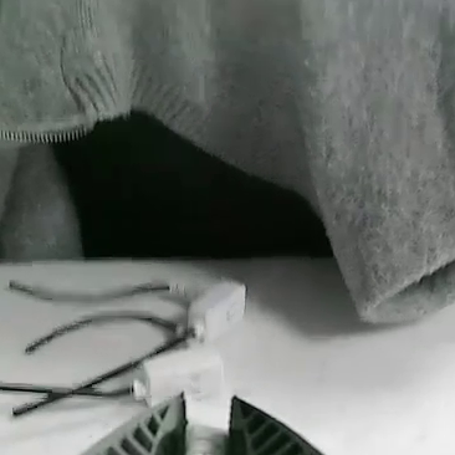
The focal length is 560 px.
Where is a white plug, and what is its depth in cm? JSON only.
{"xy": [215, 311], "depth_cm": 39.4}
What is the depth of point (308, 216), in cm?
50.3
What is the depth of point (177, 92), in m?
0.39
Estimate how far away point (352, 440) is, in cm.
34.1
